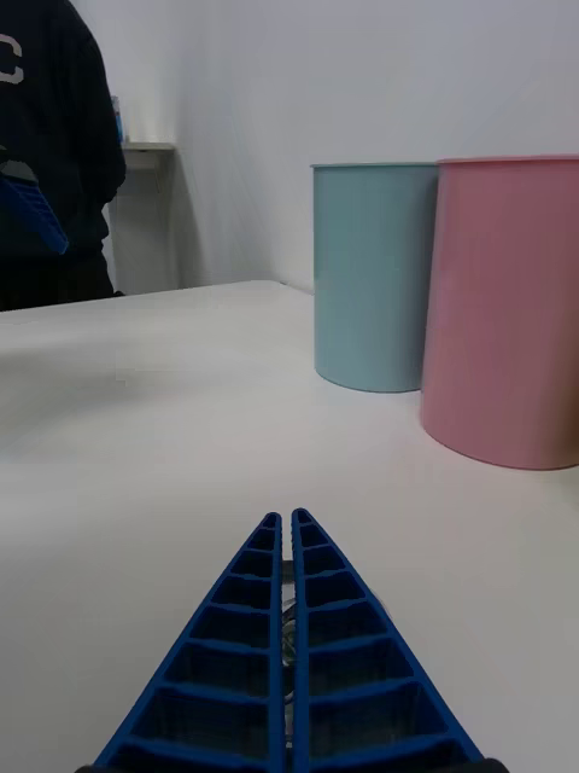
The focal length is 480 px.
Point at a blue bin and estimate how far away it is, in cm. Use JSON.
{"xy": [368, 278], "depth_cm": 44.7}
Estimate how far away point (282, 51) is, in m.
0.835
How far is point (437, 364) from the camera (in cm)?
39.0
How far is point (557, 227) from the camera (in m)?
0.294
